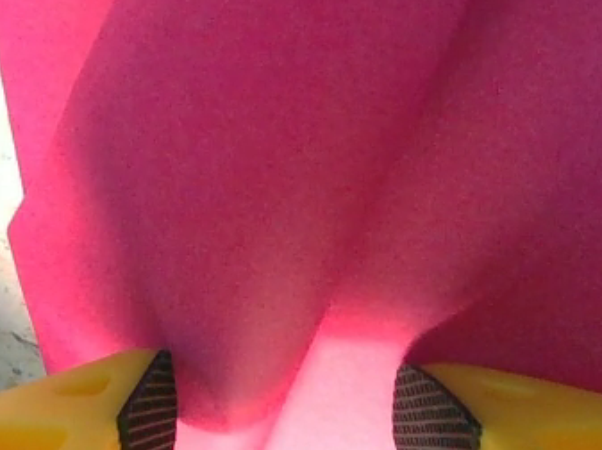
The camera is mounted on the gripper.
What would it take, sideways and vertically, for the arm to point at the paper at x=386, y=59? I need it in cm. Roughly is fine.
1 cm right; 5 cm up
